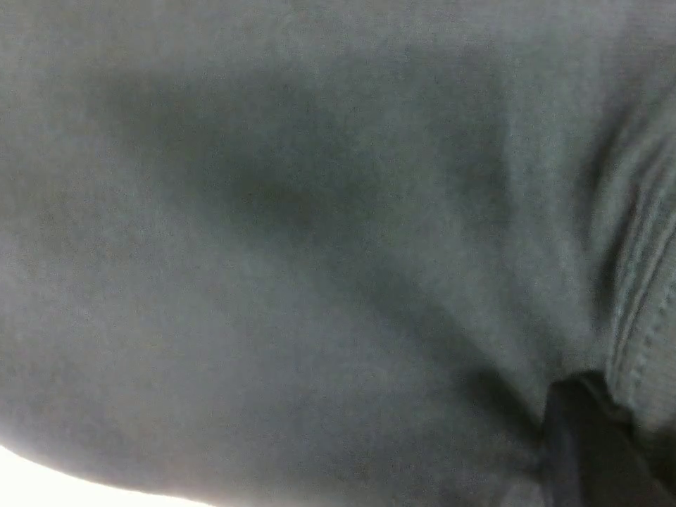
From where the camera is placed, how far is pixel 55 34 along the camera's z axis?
12.1cm

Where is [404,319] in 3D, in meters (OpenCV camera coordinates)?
(0.014, 0.014, 0.137)

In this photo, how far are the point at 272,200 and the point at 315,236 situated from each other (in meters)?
0.011

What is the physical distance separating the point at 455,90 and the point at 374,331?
53 millimetres

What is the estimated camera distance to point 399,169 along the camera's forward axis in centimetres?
12.6

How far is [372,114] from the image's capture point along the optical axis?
122 mm

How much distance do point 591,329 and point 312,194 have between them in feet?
0.204

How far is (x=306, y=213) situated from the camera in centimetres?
13.1

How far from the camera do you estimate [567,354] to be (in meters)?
0.129

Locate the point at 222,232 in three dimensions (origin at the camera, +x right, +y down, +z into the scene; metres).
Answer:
(-0.024, -0.004, 0.133)

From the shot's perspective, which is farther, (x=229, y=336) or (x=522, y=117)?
(x=229, y=336)

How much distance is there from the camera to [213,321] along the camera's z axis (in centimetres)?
14.0

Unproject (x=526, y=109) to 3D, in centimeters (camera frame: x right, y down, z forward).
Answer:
(3.5, -2.7, 11.9)

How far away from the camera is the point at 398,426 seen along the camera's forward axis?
5.66 inches

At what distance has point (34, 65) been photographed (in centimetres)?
12.3

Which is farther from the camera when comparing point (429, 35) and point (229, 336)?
point (229, 336)

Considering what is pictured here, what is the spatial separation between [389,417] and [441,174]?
0.056m

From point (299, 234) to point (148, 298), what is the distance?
1.41 inches

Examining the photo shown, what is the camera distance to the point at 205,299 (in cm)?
13.9

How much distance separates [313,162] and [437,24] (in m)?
0.034

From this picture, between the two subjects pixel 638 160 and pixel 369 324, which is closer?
pixel 638 160
